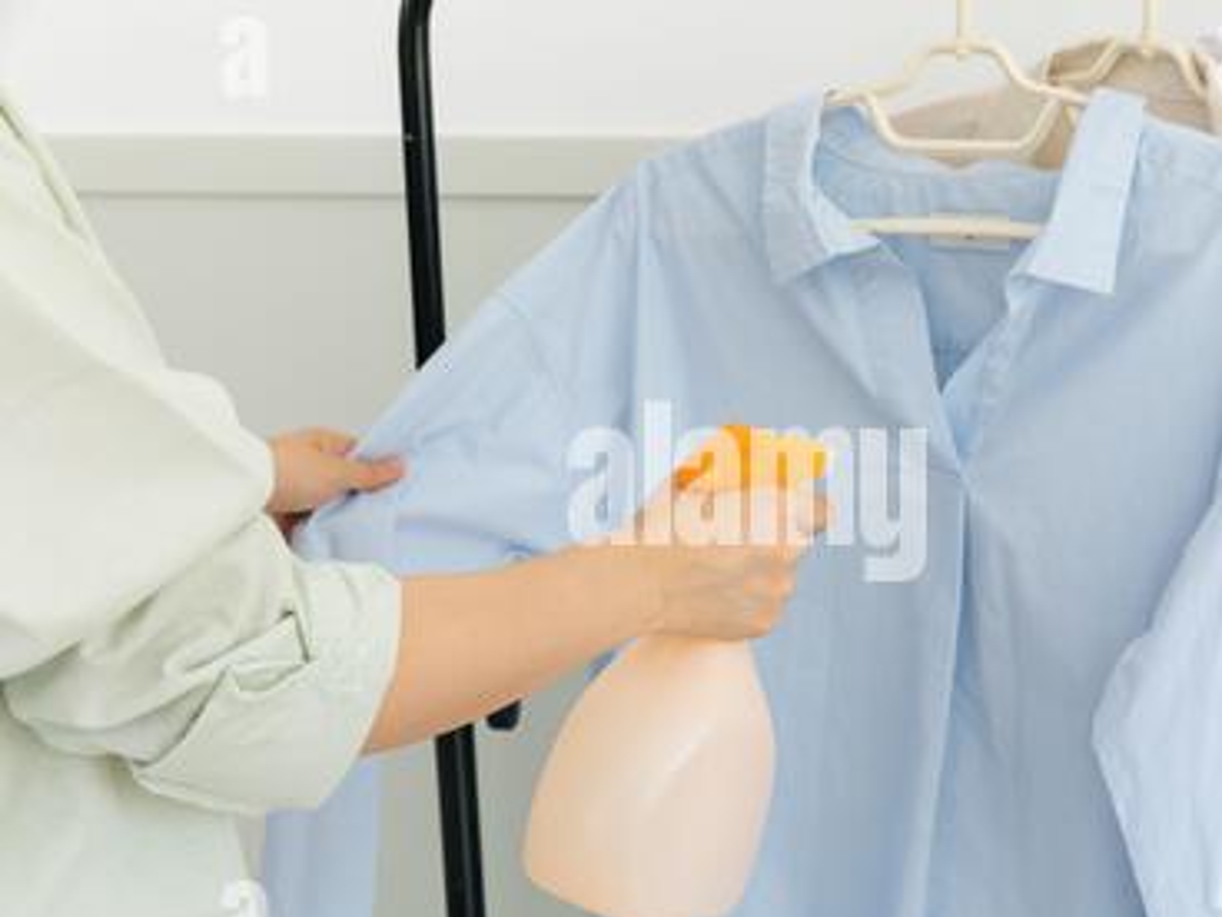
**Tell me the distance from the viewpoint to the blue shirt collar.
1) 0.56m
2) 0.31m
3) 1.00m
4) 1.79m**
4

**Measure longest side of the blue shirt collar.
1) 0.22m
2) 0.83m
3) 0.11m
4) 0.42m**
1

